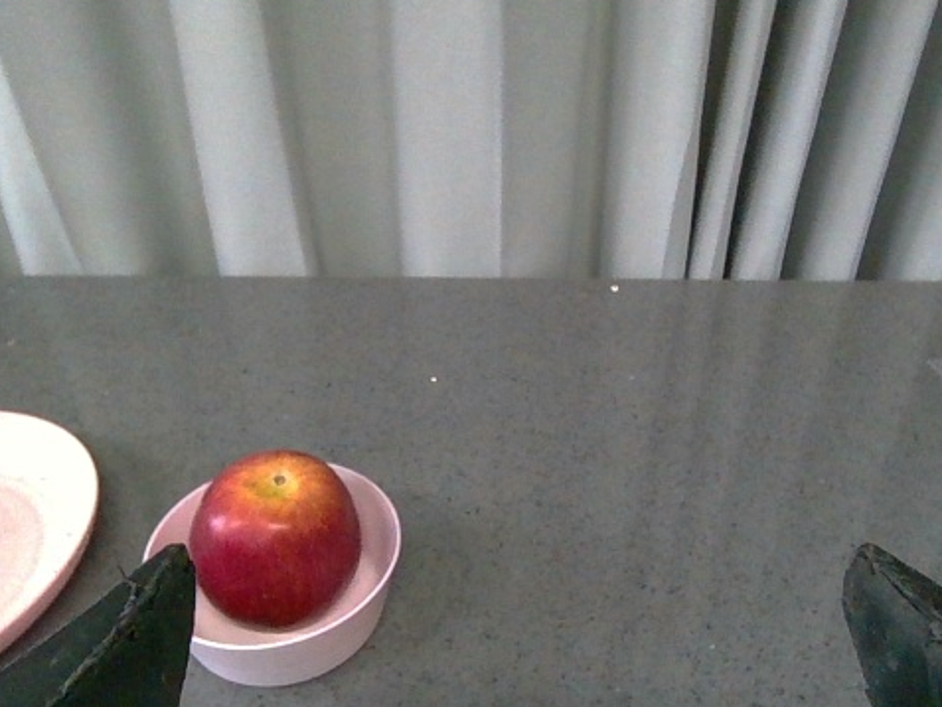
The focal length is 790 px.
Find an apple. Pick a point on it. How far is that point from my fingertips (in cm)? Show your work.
Where the fingertips would meet: at (516, 567), depth ~ 10.0 cm
Apple: at (277, 534), depth ~ 34.0 cm
Ahead = object depth - fingertip depth = 34.0 - 10.0 = 24.0 cm
Right of the fingertips ~ -8.5 cm
Down from the fingertips ~ 4.0 cm
Total distance = sqrt(ahead**2 + right**2 + down**2) = sqrt(24.0**2 + (-8.5)**2 + 4.0**2) = 25.8 cm
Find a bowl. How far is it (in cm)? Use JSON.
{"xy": [249, 656], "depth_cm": 33.9}
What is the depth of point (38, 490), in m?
0.468
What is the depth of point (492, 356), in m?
0.607
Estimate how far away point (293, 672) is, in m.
0.354
